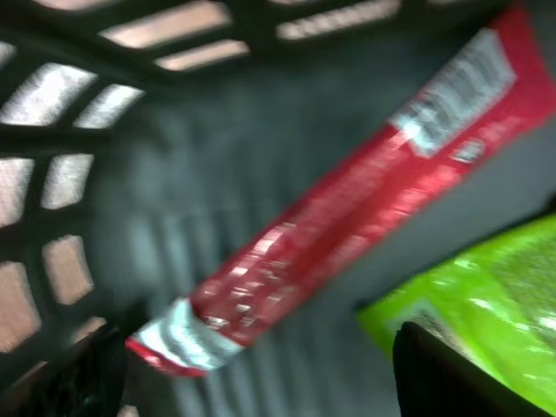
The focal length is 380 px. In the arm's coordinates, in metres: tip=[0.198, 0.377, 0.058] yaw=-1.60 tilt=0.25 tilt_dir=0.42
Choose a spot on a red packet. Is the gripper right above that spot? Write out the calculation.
Red packet: pixel (490, 96)
Going straight down, the gripper lands at: (267, 297)
Gap right in the picture ~ 0.060 m
Gap up in the picture ~ 0.063 m
Picture right, in the arm's axes = (cos(yaw), sin(yaw)) = (cos(-1.60), sin(-1.60)) = (-0.029, -1.000)
Picture up, in the arm's axes = (-sin(yaw), cos(yaw)) = (1.000, -0.029)
Move = gap right * picture right + gap up * picture up = 0.060 * (-0.029, -1.000) + 0.063 * (1.000, -0.029) = (0.061, -0.062) m
Goal = tip + move = (0.198, 0.377) + (0.061, -0.062) = (0.259, 0.315) m
Distance to move = sqrt(0.061**2 + (-0.062)**2) = 0.087 m
Lined up (within 0.02 m)? 0.087 >= 0.02, so no
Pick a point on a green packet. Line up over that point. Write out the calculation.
Green packet: pixel (524, 301)
Going straight down, the gripper lands at: (267, 297)
Gap right in the picture ~ 0.077 m
Gap up in the picture ~ 0.003 m
Picture right, in the arm's axes = (cos(yaw), sin(yaw)) = (cos(-1.60), sin(-1.60)) = (-0.029, -1.000)
Picture up, in the arm's axes = (-sin(yaw), cos(yaw)) = (1.000, -0.029)
Move = gap right * picture right + gap up * picture up = 0.077 * (-0.029, -1.000) + 0.003 * (1.000, -0.029) = (0.001, -0.077) m
Goal = tip + move = (0.198, 0.377) + (0.001, -0.077) = (0.199, 0.300) m
Distance to move = sqrt(0.001**2 + (-0.077)**2) = 0.077 m
Already lined up (within 0.02 m)? 0.077 >= 0.02, so no
